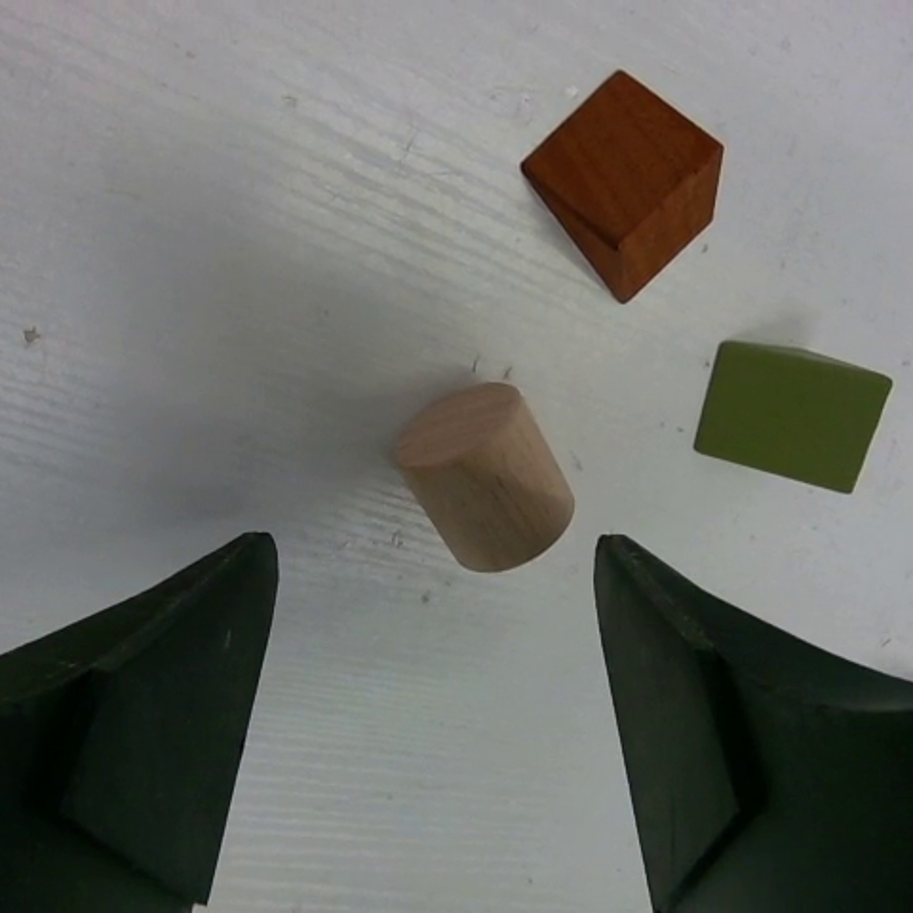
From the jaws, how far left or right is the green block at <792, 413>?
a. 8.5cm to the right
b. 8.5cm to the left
a

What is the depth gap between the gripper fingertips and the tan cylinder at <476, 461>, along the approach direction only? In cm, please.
1.3cm.

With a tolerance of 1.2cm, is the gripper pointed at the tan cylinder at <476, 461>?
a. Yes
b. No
b

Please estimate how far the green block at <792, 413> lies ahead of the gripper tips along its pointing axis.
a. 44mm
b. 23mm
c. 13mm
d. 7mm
a

